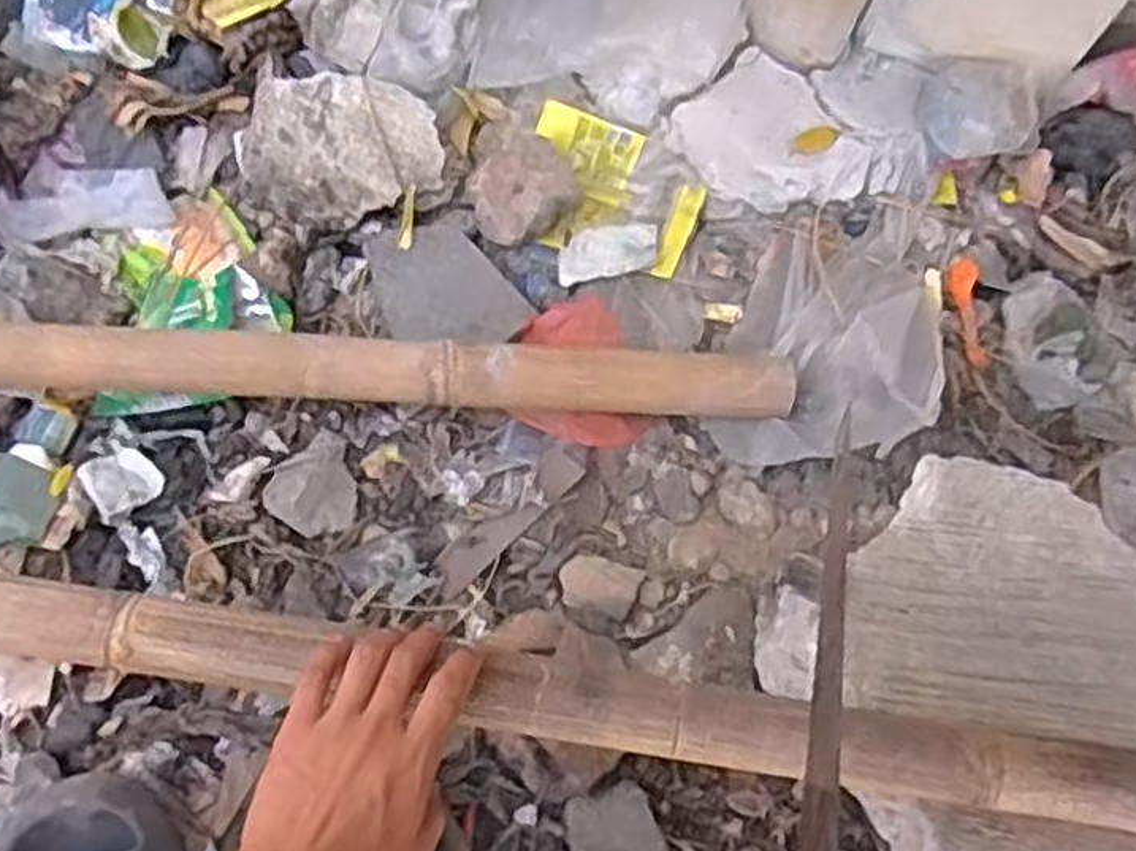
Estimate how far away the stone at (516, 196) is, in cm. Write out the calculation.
Edge pixels: (513, 132), (513, 247)
Real span ≈ 9.2 cm
Apparent span = 247 - 132 = 115 px
Focal length ≈ 1040 px
Depth = focal length * real span / apparent span = 1040 * 9.2 / 115 = 83.2 cm
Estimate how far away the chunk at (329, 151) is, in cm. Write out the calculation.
Edge pixels: (236, 151), (446, 151)
Real span ≈ 16.7 cm
Apparent span = 446 - 236 = 210 px
Depth = focal length * real span / apparent span = 1040 * 16.7 / 210 = 82.7 cm
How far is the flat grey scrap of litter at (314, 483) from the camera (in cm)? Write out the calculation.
Edge pixels: (320, 430), (320, 537)
Real span ≈ 7.8 cm
Apparent span = 537 - 430 = 107 px
Depth = focal length * real span / apparent span = 1040 * 7.8 / 107 = 75.8 cm
